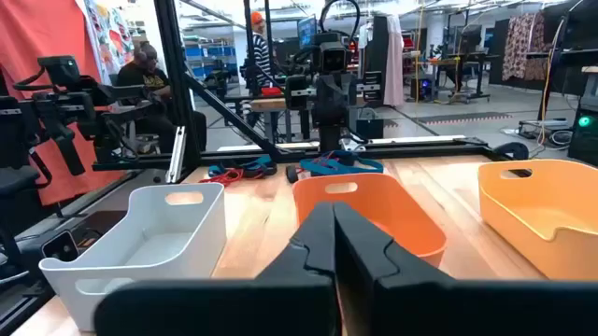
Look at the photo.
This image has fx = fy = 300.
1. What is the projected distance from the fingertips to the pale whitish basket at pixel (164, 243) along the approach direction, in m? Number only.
0.281
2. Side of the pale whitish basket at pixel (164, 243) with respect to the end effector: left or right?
left
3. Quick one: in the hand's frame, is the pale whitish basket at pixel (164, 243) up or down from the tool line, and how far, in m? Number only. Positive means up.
-0.206
